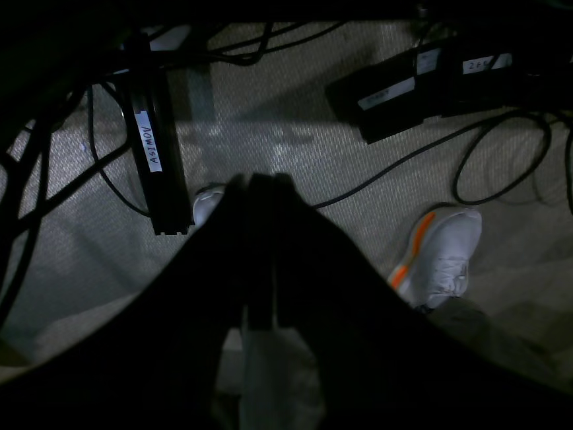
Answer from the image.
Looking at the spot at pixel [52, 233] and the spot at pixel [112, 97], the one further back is the spot at pixel [52, 233].
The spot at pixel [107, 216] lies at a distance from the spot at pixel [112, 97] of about 19 cm.
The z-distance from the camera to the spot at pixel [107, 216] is 58 cm.
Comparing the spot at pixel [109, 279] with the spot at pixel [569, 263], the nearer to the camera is the spot at pixel [109, 279].
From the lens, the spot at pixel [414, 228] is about 69 cm away.
